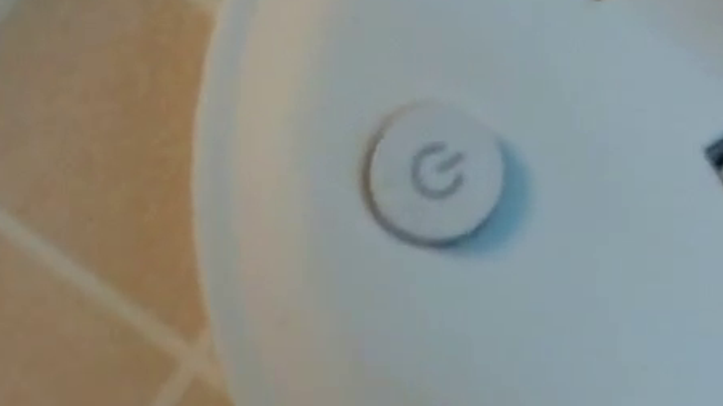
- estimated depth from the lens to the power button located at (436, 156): 16.0cm.
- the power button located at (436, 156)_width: 1.5cm.
